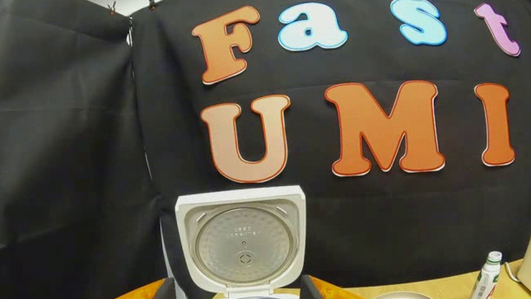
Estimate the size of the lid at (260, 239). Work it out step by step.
Real size ≈ 23.4 cm
Opposite edges: (182, 247), (304, 236)
Apparent size = √((304 − 182)² + (247 − 236)²) = 122 px
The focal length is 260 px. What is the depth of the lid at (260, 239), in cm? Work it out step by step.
Depth = focal length × real size ÷ apparent size = 260 × 23.4 ÷ 122 = 49.9 cm
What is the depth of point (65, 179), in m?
0.681
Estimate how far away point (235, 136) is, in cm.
90.7
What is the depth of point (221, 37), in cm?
90.1
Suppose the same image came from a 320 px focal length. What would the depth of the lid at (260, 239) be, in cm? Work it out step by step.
Depth = focal length × real size ÷ apparent size = 320 × 23.4 ÷ 122 = 61.4 cm
